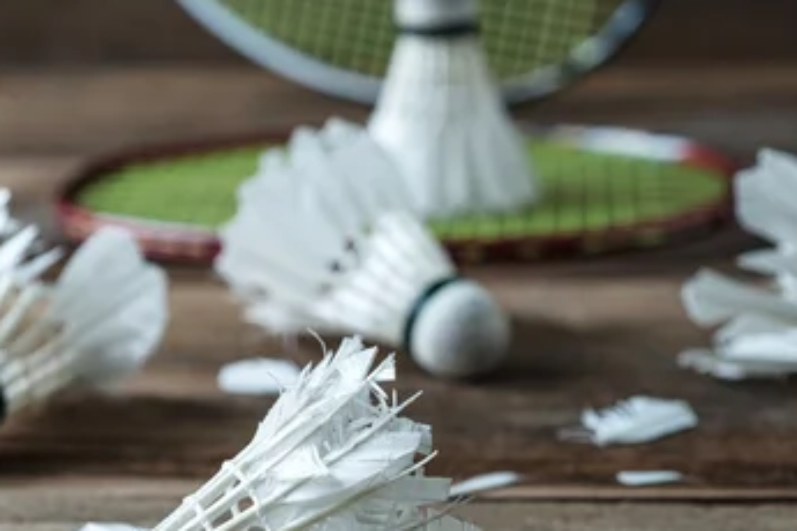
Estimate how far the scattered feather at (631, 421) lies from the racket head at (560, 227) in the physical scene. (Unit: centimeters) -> Roughly 18.2 centimeters.
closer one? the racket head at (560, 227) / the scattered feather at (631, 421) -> The scattered feather.
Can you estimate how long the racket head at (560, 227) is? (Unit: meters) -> Roughly 0.217 meters.
